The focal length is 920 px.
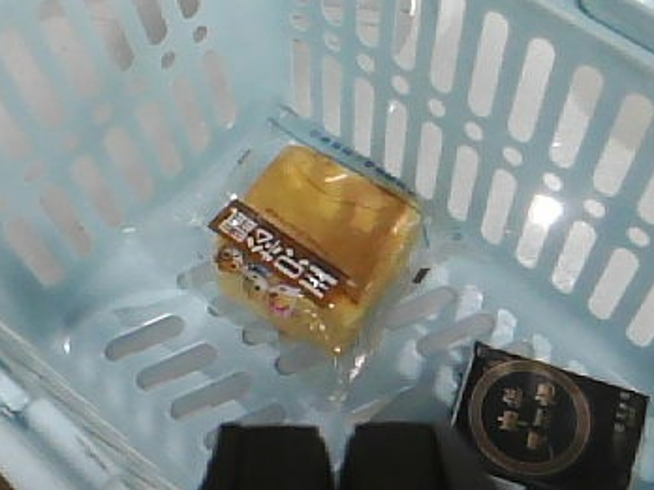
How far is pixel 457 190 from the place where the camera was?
1.352 ft

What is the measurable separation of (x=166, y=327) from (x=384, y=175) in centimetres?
12.5

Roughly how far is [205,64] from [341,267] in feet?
0.370

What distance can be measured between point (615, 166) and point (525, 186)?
5.0 cm

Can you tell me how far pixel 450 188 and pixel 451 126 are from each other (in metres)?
0.040

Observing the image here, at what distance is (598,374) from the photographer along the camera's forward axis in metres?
0.412

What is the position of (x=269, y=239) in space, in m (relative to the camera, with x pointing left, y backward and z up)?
(0.024, -0.394, 0.002)

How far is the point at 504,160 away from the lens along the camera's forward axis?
1.224 ft

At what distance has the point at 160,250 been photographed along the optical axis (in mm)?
450

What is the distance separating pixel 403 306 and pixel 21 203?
17.6cm

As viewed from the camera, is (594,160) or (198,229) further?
(198,229)

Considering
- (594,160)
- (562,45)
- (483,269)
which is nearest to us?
(562,45)

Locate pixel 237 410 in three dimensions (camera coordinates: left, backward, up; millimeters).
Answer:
(40, -414, -74)

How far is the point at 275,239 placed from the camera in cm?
39.4

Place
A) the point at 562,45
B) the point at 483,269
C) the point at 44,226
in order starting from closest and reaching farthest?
1. the point at 562,45
2. the point at 44,226
3. the point at 483,269

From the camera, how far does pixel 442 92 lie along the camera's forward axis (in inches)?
14.64

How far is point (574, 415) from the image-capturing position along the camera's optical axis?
1.234 ft

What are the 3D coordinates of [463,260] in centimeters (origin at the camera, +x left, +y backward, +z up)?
(-6.5, -43.9, -0.7)

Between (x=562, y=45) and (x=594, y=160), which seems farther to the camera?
(x=594, y=160)

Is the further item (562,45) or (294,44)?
(294,44)

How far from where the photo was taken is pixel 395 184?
43.3 centimetres

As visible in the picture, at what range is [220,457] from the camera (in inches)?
3.95

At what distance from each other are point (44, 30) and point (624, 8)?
7.95 inches
